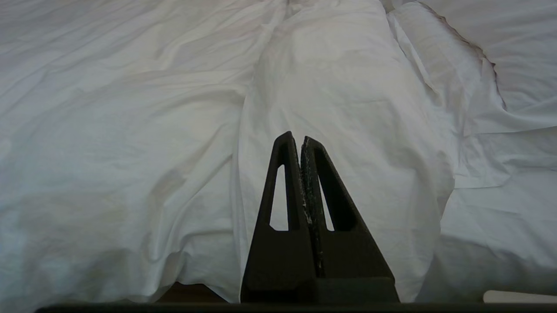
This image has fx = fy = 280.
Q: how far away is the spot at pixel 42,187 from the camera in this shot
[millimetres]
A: 404 millimetres
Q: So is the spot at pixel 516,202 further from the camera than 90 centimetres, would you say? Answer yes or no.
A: No
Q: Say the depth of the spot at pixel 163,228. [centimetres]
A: 39.5 centimetres
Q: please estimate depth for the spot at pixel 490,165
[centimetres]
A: 47.1 centimetres
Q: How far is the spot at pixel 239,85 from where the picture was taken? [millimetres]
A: 528 millimetres
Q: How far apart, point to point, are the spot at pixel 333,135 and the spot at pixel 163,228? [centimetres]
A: 27.2 centimetres
